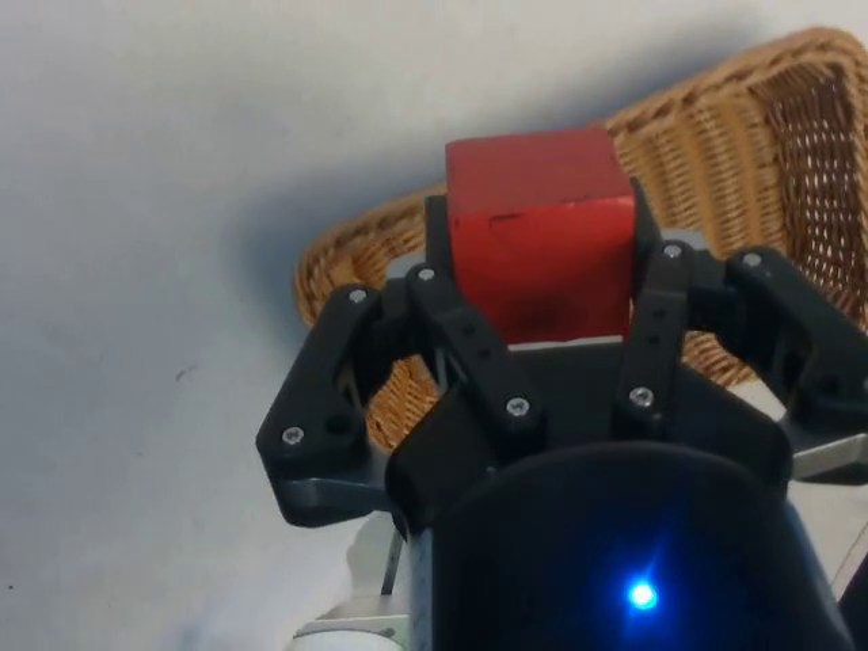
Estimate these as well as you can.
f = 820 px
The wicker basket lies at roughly 45.1 cm from the camera.
